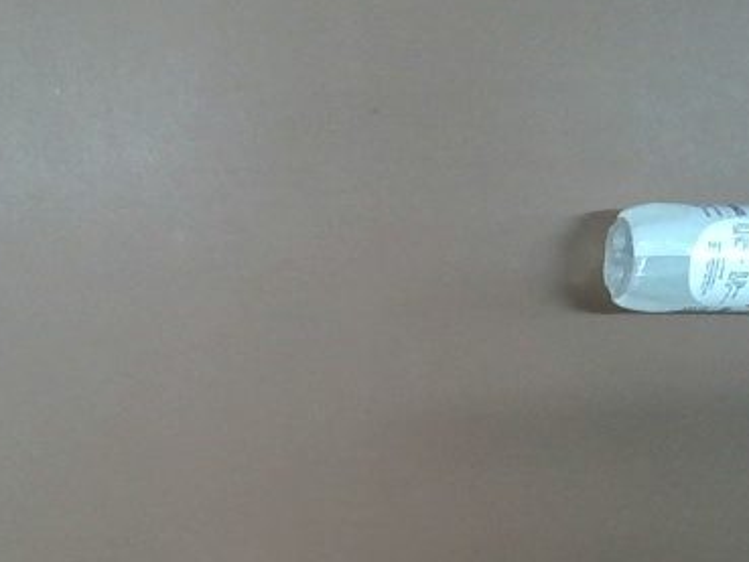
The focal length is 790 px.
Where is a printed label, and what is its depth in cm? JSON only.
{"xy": [745, 258], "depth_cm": 51.6}
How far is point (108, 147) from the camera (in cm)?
58.6
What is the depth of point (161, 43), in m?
0.568
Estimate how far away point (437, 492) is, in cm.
63.4
